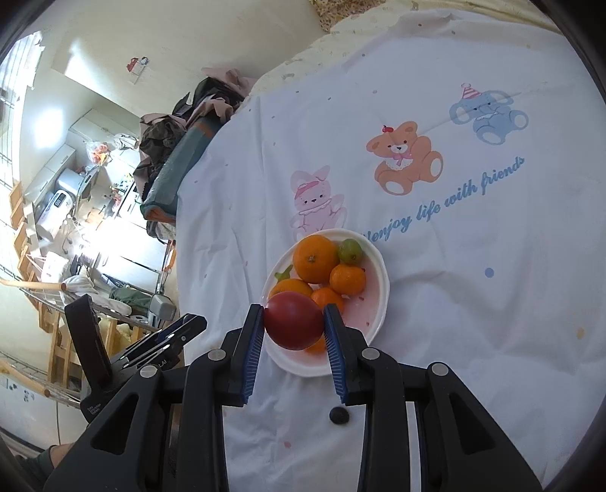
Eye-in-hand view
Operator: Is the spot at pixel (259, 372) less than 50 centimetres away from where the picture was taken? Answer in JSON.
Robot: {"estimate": true}
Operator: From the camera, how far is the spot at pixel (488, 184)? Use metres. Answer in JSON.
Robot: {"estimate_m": 0.189}
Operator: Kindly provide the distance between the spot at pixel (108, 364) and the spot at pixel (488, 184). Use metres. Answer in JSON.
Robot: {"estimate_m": 0.429}
